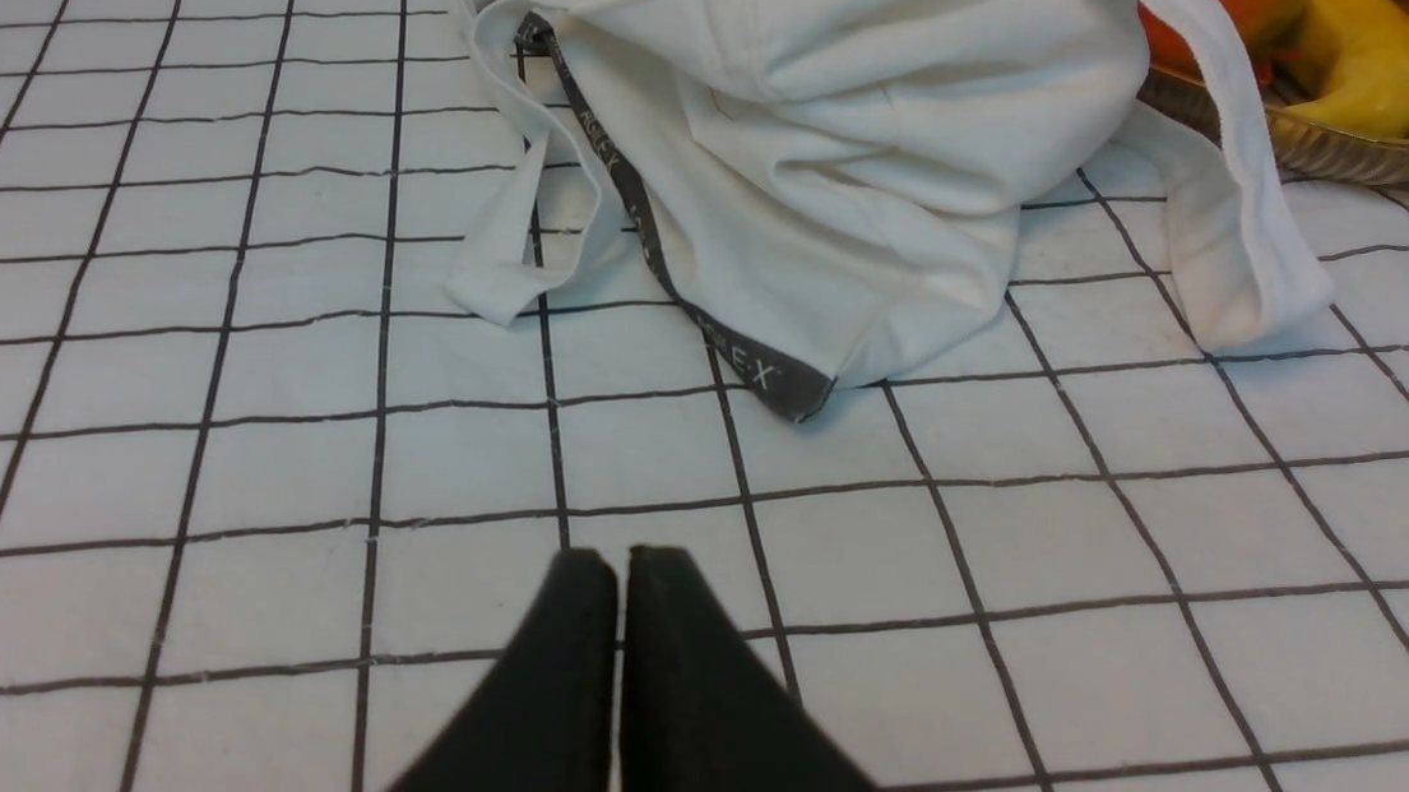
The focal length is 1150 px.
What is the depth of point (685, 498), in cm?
29.1
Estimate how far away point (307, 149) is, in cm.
40.5
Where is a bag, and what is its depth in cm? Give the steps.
Position in the image: (862, 130)
Edge pixels: (527, 147), (1271, 147)
Apparent span = 1271 - 527 = 744 px
Physical span ≈ 21.5 cm
Depth = focal length · physical span / apparent span = 1150 · 21.5 / 744 = 33.2 cm
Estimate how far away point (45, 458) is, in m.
0.301
